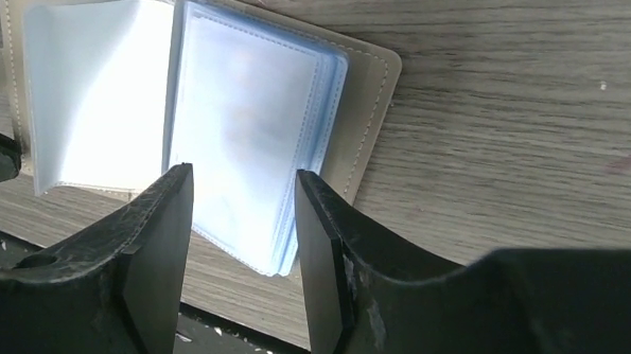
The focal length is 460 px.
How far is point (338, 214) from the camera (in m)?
0.102
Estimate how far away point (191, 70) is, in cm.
16.8
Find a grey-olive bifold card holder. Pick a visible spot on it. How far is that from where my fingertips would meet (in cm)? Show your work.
Where the fingertips would meet: at (239, 180), depth ≈ 14.9 cm
Grey-olive bifold card holder: at (157, 74), depth ≈ 18.2 cm
Ahead = object depth − fingertip depth = 18.2 − 14.9 = 3.3 cm
Right of the fingertips ≈ -3.3 cm
Down from the fingertips ≈ -3.8 cm
Straight-line distance = √(ahead² + right² + down²) = √(3.3² + (-3.3)² + (-3.8)²) = 6.0 cm
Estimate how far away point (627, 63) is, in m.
0.116
